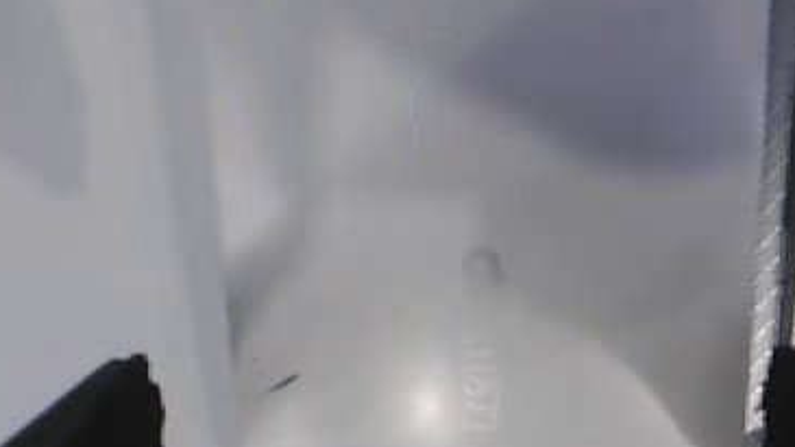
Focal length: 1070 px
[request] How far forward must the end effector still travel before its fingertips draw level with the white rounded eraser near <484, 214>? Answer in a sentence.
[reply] In the pointing direction, the distance still to close between the jaws and the white rounded eraser near <484, 214> is 0.4in.
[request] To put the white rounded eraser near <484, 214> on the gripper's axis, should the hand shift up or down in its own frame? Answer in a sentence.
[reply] In the tool frame, pointing straight at the white rounded eraser near <484, 214> requires the gripper to move up.
